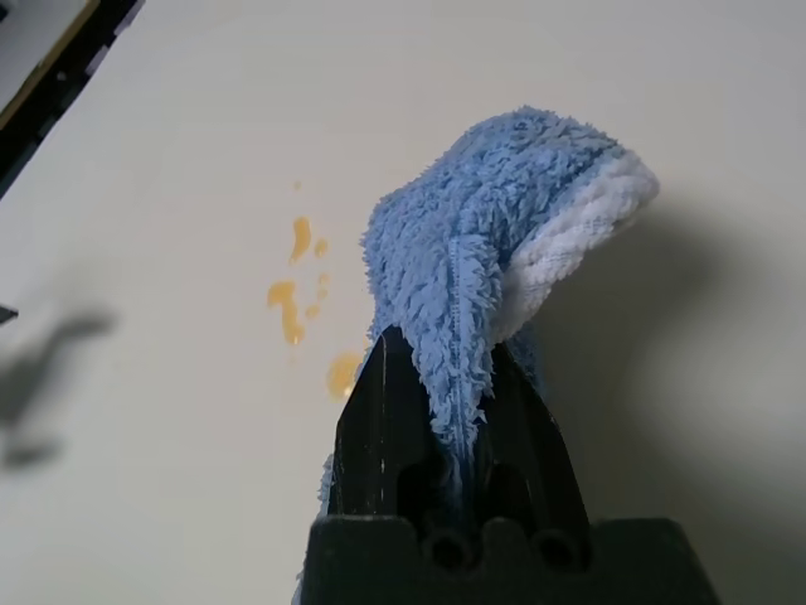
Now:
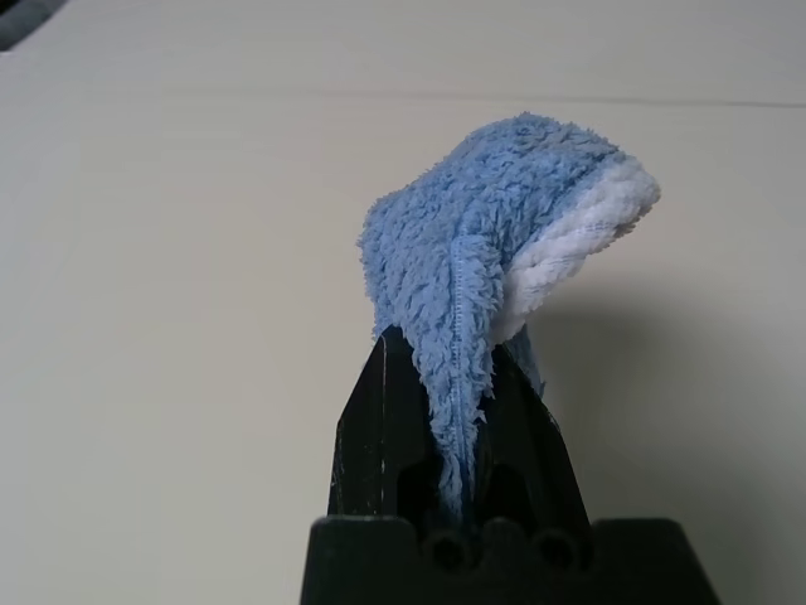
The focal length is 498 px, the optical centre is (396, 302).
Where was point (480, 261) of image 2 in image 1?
moved
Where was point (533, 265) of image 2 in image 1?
moved
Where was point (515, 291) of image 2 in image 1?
moved
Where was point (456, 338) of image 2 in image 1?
moved
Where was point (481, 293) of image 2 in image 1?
moved
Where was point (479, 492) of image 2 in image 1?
on the gripper
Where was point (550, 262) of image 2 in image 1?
moved
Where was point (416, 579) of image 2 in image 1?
on the gripper
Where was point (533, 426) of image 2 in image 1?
on the gripper
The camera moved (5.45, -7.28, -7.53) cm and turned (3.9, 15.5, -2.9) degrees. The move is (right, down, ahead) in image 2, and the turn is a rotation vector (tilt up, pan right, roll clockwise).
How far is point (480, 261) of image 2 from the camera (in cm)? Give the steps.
Match in image 1: it moved, so can't triangulate
Depth ≈ 9.1 cm
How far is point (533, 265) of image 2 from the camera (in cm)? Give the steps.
Match in image 1: it moved, so can't triangulate
Depth ≈ 9.7 cm
